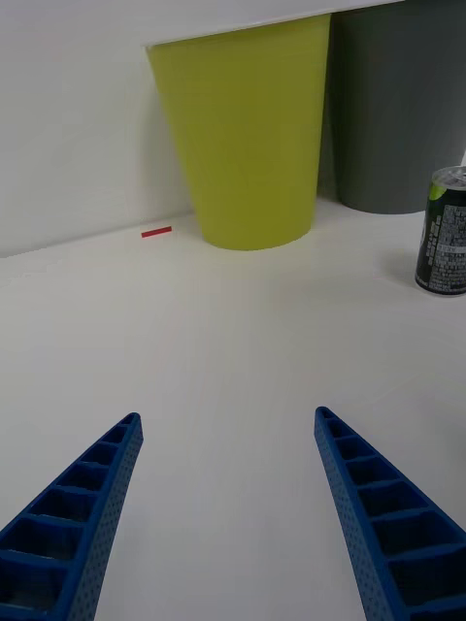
I want to know how far the small dark can @ (444, 233) is from the light green bin @ (249, 131). Use cm. A rough figure will do. Return JSON.
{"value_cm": 21}

What is the distance between the gray bin @ (398, 106) and the surface at (207, 11), measured point to point (cm)? A rough figure will do. Return JSON.
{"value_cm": 26}

Taking the surface at (239, 60) as the reference, how far behind it is the gray bin @ (398, 106) in depth (cm)? A rough figure will do. Return JSON.
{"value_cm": 8}

The surface at (215, 305): how much farther than the small dark can @ (444, 233) (cm)? A rough figure will do. Return JSON.
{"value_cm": 8}

